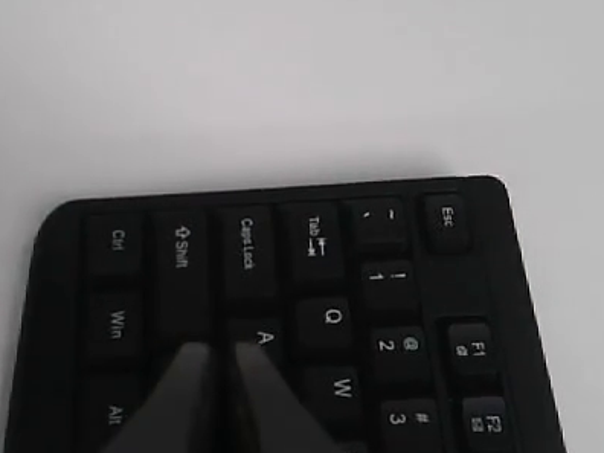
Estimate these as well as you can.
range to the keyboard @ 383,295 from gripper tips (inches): 3.8
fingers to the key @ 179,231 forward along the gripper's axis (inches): 4.0
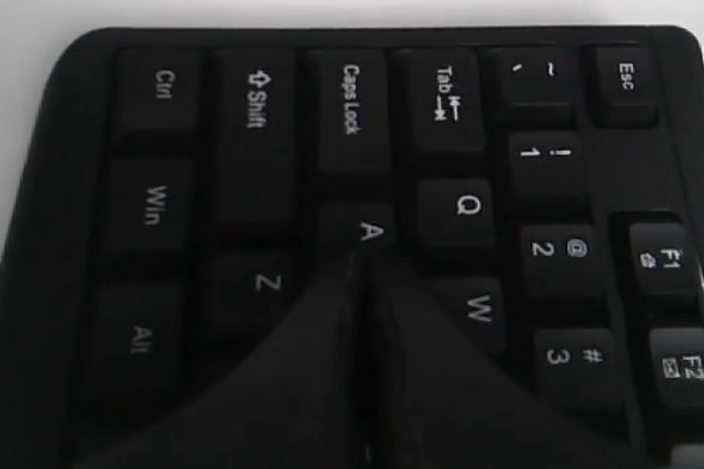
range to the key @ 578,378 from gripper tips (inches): 1.5
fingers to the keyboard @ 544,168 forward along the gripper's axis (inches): 1.0
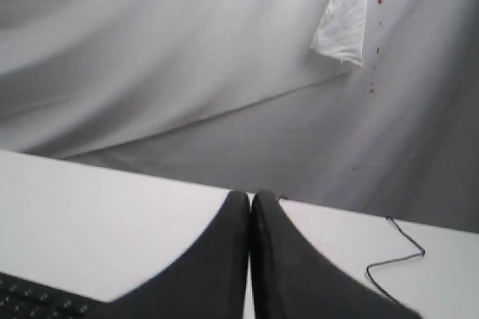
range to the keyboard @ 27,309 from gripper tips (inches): 14.5
